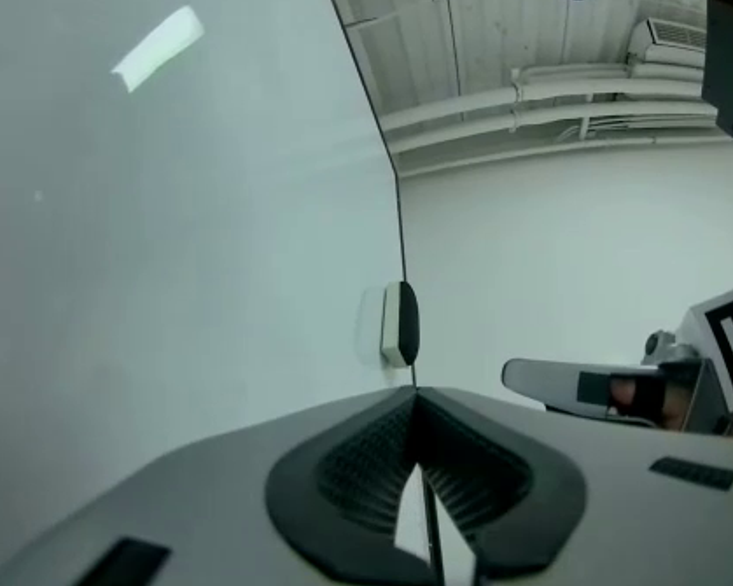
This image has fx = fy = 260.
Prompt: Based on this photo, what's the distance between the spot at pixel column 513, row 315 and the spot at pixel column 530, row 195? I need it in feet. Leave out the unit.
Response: 2.6

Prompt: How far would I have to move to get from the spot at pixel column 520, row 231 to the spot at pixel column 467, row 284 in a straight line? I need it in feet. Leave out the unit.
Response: 1.5

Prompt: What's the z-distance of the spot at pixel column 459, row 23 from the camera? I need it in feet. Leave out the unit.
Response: 3.2

